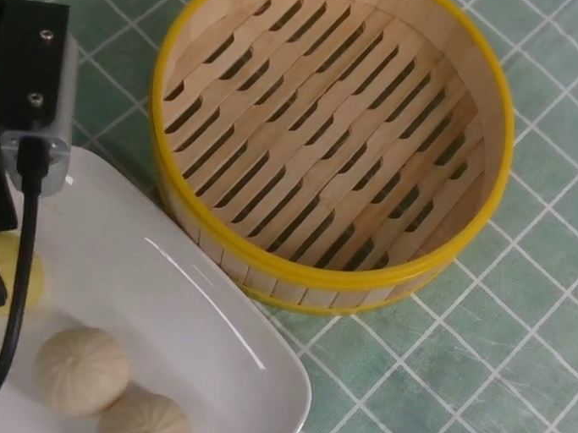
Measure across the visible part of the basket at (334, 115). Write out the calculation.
True span: about 21.5 cm
Edge pixels: (156, 153), (511, 153)
Span in pixels = 511 - 156 = 355 px
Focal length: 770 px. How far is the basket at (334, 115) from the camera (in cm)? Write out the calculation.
Distance = focal length * true span / span in pixels = 770 * 21.5 / 355 = 46.6 cm
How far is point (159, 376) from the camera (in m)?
0.463
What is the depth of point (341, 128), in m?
0.507
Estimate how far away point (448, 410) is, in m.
0.486
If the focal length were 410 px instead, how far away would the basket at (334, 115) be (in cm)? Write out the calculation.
Distance = focal length * true span / span in pixels = 410 * 21.5 / 355 = 24.8 cm
